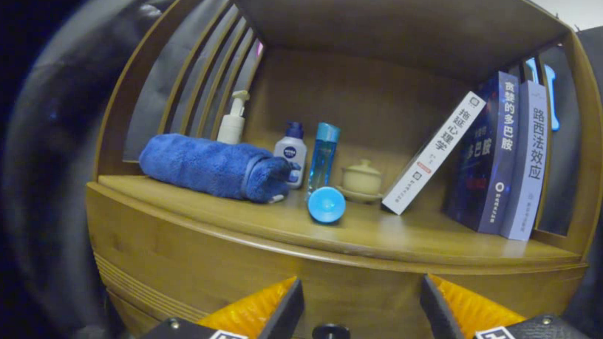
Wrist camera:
how far away is the tall blue bottle located at column 323, row 158 from the camera in this shot -> Approx. 42.7 cm
Which is nearer to us in this shot, the lidded cup located at column 362, row 178 or the small white bottle located at column 290, row 151? -> The lidded cup
how far the spot at pixel column 346, row 105 from the white book located at column 433, row 153 -> Approx. 26.3 cm
Can you tell how far the pump bottle located at column 232, row 120 is from the camera? -> Approx. 44.4 cm
For this image, is the white book located at column 433, row 153 less than 20 cm away from the camera? Return a boolean. -> False
Is the spot at pixel column 229, row 36 more distant from the camera than 55 cm? Return a boolean. -> False
How far does the camera sit from the drawer located at column 358, row 312? -> Approx. 13.5 cm
Work out how far the blue ball located at column 326, row 204 is from the camera's viewpoint. -> Approx. 20.7 cm
